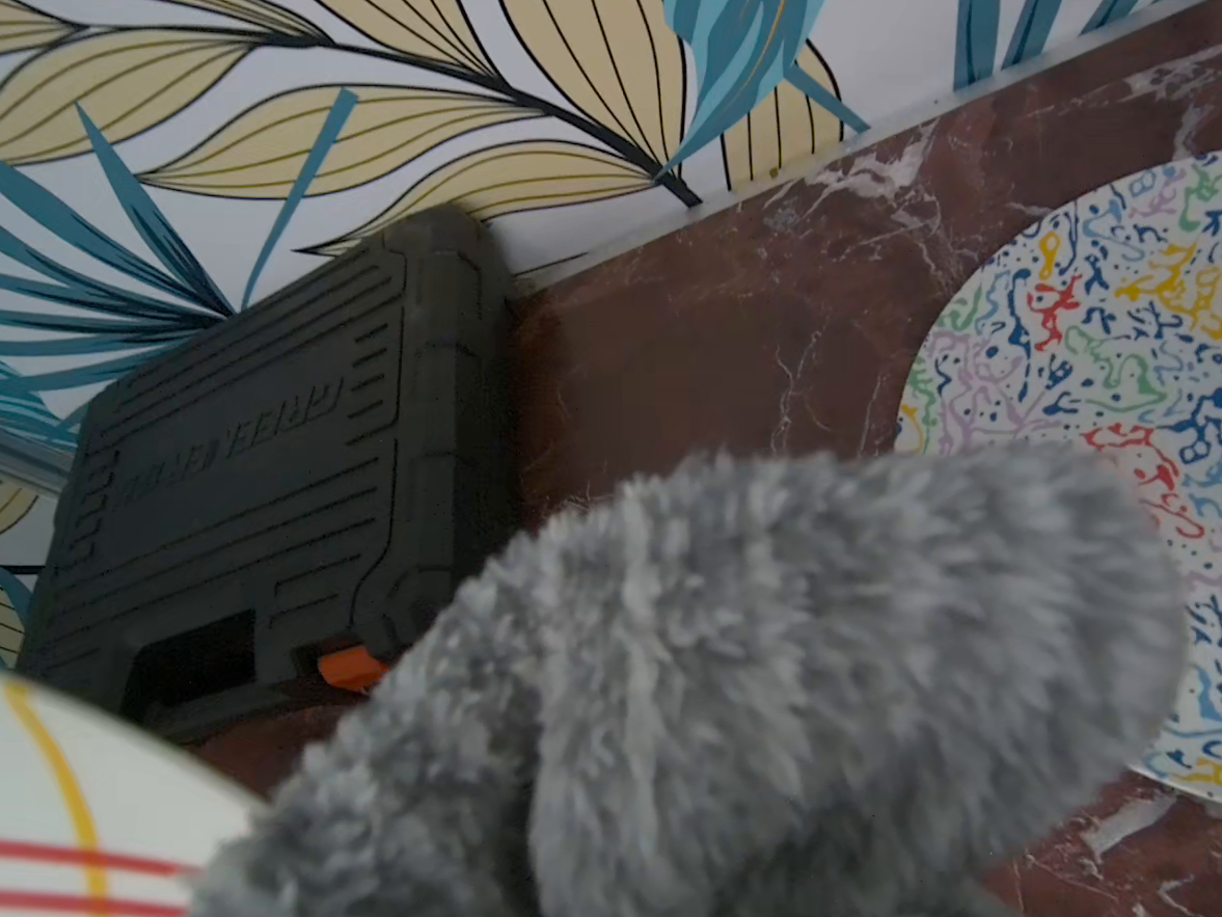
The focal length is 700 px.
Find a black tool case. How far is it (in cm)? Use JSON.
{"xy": [293, 485], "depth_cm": 40.0}
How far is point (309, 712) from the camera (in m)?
0.440
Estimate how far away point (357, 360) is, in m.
0.415
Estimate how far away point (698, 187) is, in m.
0.466
